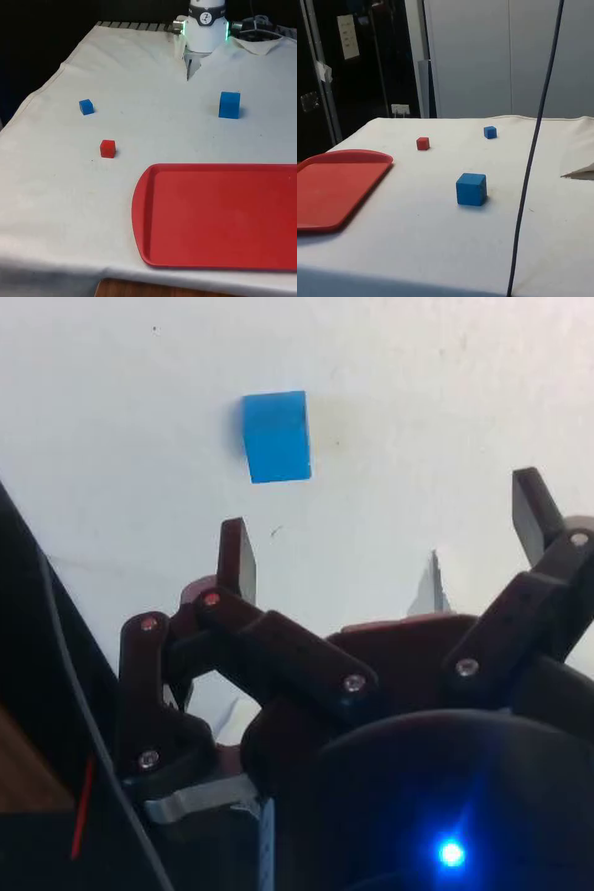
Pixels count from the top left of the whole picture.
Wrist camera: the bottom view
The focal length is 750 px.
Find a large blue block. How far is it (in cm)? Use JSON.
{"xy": [276, 436], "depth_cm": 57.1}
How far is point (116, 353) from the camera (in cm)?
57.7
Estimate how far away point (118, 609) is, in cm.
80.6
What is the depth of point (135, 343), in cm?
57.1
